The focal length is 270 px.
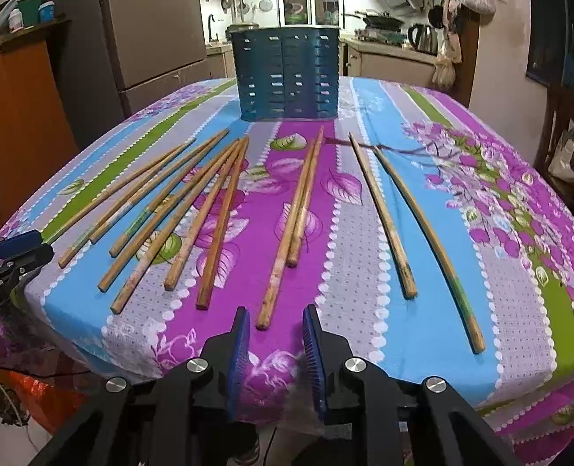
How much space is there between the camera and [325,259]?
0.573 feet

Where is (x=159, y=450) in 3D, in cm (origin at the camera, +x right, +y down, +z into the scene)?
(-2.8, 4.8, 4.0)

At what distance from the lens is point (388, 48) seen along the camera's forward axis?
1.211m

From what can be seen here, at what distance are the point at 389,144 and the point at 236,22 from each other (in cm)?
338.4

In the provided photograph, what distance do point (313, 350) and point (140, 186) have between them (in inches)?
9.93

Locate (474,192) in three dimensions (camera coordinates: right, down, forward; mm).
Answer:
(193, -43, 228)

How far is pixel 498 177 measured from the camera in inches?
10.04

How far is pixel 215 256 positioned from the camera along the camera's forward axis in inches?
6.79

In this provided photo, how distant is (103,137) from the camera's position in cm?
42.0

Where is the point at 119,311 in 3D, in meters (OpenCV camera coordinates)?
(-0.106, 0.049, 0.143)

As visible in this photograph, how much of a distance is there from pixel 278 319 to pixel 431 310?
0.299 ft

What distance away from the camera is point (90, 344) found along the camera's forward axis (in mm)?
140

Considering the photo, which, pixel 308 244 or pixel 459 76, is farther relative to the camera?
pixel 459 76

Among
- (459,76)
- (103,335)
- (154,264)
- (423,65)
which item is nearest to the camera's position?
(103,335)

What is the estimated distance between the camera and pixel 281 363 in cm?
12.2

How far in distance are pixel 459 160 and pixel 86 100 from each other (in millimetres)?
1095

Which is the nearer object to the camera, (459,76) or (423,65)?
(459,76)

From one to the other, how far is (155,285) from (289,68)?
1.045 feet

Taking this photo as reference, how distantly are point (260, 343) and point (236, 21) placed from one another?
3.599 metres

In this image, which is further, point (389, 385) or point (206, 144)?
point (206, 144)

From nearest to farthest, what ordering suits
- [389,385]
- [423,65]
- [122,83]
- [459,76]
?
[389,385], [122,83], [459,76], [423,65]

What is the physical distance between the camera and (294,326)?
13.9 centimetres

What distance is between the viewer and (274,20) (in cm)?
257.5
